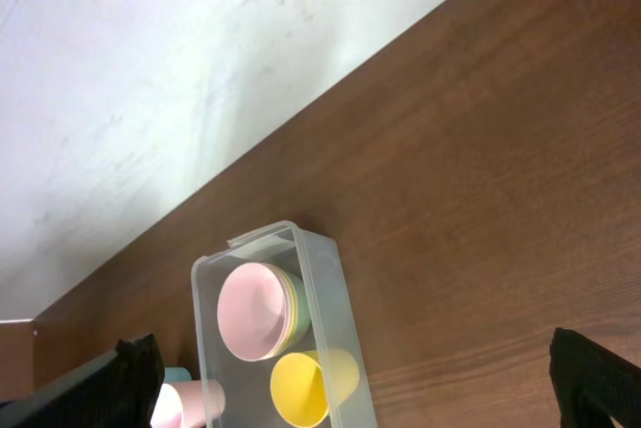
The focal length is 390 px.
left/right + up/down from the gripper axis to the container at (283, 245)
Move the gripper 8.5cm to the left and 17.5cm down.
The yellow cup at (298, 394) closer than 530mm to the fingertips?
yep
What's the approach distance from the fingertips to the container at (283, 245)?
That'd be 36.4cm.
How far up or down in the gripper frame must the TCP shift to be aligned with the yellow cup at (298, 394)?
Go 27.7cm down.
